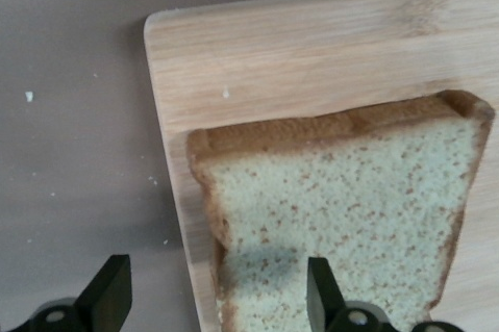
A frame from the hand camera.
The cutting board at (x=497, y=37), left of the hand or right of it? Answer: right
